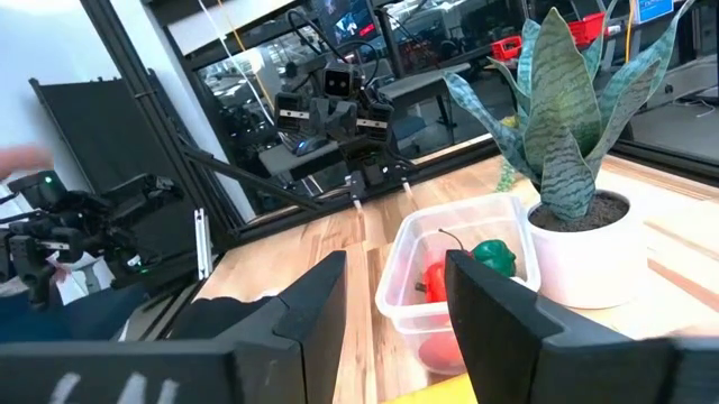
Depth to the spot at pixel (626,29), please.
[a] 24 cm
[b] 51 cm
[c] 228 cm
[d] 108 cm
[c]

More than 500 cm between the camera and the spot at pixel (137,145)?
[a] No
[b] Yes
[a]

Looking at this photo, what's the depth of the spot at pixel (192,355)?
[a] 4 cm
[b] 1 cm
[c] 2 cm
[a]

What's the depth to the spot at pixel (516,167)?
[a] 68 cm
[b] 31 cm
[b]

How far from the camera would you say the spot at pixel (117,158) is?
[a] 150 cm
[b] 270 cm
[b]

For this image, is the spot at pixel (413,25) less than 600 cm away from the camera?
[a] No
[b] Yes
[b]

